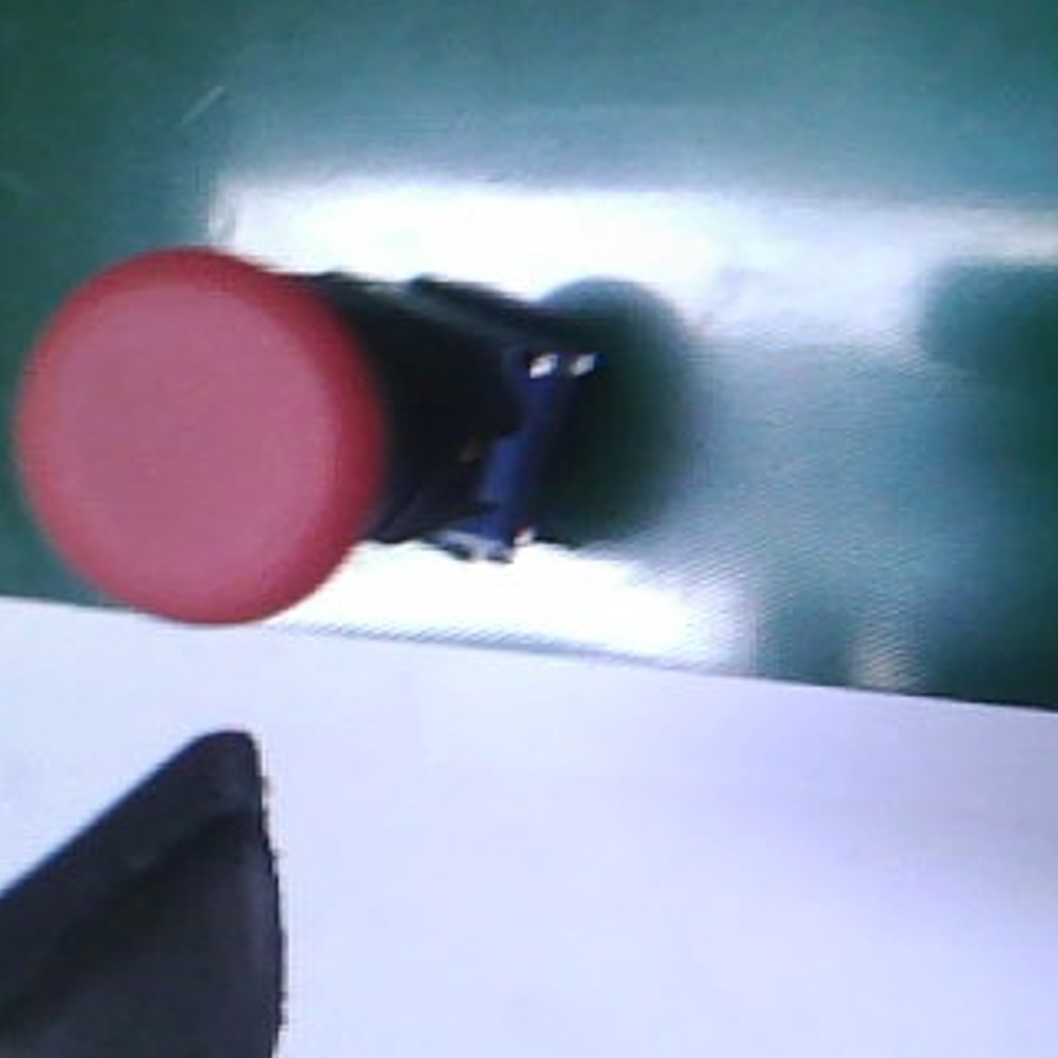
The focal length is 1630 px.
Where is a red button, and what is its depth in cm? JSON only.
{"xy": [203, 432], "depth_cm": 12.4}
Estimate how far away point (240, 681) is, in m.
0.319
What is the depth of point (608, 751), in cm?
30.7
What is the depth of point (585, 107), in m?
0.228
